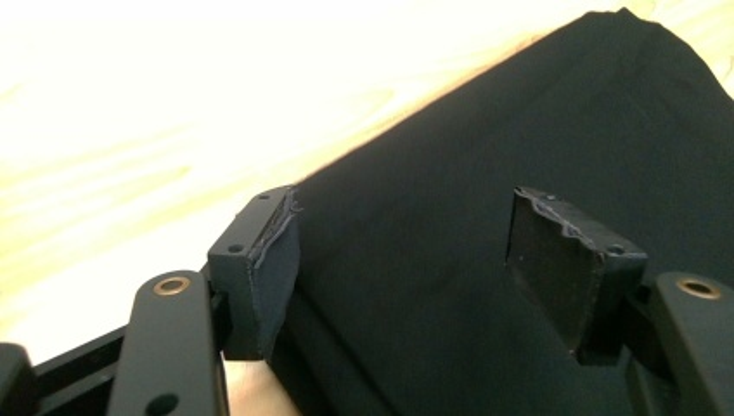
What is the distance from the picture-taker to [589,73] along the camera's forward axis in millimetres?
222

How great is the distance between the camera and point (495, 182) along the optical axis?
0.578ft

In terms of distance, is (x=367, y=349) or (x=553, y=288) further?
(x=367, y=349)

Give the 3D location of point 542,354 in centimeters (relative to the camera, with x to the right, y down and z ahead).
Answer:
(6.7, 5.6, 14.2)

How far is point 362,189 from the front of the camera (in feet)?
0.520

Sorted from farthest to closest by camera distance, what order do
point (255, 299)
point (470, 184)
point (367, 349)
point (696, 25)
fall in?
point (696, 25), point (470, 184), point (367, 349), point (255, 299)

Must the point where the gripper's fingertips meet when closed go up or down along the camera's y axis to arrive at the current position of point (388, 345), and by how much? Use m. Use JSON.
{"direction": "down", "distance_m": 0.044}

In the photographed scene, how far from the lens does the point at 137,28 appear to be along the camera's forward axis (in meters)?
0.170

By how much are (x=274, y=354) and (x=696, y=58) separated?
0.318 m

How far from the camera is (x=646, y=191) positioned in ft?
0.645

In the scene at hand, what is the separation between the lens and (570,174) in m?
0.191

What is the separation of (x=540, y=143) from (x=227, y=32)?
0.165 m

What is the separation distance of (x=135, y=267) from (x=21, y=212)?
0.044 m

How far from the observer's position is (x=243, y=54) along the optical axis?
0.176 metres

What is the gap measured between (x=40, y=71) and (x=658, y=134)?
0.308 metres

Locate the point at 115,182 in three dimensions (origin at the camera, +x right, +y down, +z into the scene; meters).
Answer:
(-0.095, -0.010, 0.141)

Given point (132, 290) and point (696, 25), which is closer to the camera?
point (132, 290)

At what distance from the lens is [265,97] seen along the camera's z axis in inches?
6.64

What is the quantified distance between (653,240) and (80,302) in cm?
24.6

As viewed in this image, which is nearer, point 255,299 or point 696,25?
point 255,299

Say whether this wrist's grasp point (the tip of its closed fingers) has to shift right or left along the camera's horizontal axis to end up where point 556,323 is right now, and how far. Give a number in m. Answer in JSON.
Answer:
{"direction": "right", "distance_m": 0.032}

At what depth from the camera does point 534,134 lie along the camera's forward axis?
0.194 m

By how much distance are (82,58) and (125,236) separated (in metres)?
0.085

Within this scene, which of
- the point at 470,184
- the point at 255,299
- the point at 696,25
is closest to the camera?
the point at 255,299

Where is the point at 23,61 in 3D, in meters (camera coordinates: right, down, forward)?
(-0.140, -0.060, 0.152)

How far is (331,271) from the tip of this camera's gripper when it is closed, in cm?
3.8

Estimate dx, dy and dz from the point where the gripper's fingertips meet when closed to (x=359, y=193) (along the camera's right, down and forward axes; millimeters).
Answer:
(-13, -8, 46)
